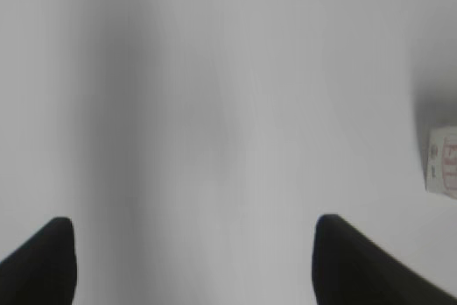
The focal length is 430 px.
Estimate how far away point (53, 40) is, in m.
0.366
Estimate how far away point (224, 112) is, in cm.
35.0
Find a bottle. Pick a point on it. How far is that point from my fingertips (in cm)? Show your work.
Where the fingertips would meet: pixel (193, 249), depth: about 12.0 cm
Bottle: pixel (446, 160), depth: about 30.6 cm
Ahead = object depth - fingertip depth = 30.6 - 12.0 = 18.6 cm
Right of the fingertips: about 18.2 cm
Down from the fingertips: about -0.8 cm
Straight-line distance = sqrt(ahead^2 + right^2 + down^2) = sqrt(18.6^2 + 18.2^2 + (-0.8)^2) = 26.0 cm
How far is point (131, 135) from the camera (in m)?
0.356
